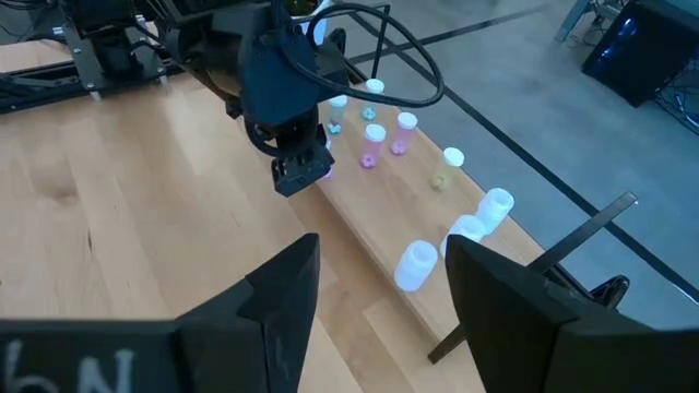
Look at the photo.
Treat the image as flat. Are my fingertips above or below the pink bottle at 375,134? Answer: Below.
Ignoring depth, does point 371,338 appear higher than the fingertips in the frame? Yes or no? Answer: No.
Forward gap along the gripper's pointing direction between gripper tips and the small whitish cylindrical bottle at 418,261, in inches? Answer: 8.2 inches.
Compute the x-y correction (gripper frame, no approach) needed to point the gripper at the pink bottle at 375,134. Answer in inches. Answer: Right 0.9 inches, down 1.5 inches.
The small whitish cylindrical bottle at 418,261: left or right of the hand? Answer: Right.
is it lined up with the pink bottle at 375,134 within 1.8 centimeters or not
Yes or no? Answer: No.
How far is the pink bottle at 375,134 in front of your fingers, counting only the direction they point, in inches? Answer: 14.0 inches.
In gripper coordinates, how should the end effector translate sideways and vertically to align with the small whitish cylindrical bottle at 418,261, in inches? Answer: Right 2.3 inches, down 5.2 inches.
